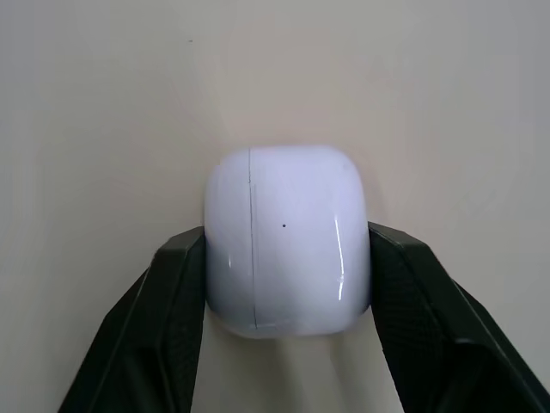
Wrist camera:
For the small white earbud case at (287, 238) versus the spot at pixel (468, 316), the deeper object is the small white earbud case at (287, 238).
The distance of the small white earbud case at (287, 238) from the spot at pixel (328, 186) is about 1.8 centimetres.
Of the spot at pixel (116, 311) and the spot at pixel (300, 359), the one farther from the camera is the spot at pixel (300, 359).
Measured point to point, the spot at pixel (116, 311) and the spot at pixel (272, 209) are 4.0 centimetres apart.
The spot at pixel (326, 395) sits 9.2 centimetres from the camera.
